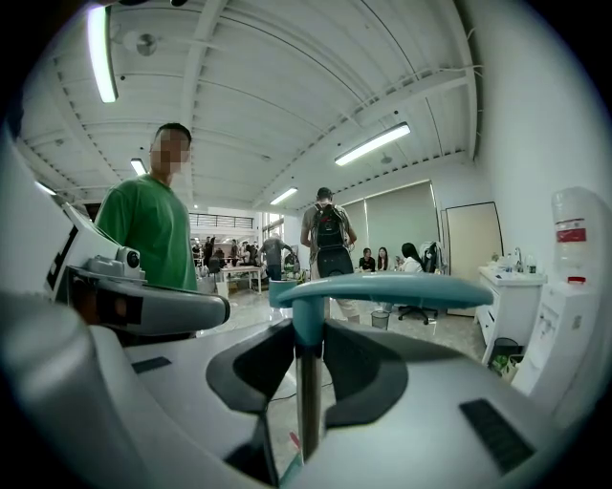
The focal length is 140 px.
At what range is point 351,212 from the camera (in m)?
4.226

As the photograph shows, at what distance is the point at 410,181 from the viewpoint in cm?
279.5

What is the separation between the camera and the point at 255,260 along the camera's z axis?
190.03 inches

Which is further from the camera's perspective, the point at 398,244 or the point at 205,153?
the point at 398,244

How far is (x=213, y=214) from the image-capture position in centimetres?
523.7

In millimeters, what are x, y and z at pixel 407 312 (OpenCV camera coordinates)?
(1679, 1101, 2015)

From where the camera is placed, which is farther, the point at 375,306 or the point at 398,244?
the point at 398,244

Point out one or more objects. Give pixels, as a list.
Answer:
- handle (383,288)

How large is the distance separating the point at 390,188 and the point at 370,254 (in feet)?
5.779

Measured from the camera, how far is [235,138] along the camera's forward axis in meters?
1.889

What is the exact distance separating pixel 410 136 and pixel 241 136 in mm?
2847

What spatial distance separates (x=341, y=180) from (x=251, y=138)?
2.484 meters

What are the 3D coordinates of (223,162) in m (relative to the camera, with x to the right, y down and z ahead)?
(-1.741, -1.747, 2.480)

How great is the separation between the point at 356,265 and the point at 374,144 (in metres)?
3.134

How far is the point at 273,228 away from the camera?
5.662 m

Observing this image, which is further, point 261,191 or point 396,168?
point 261,191

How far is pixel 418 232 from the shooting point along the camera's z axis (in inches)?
110.57

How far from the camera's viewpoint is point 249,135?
1.882 metres
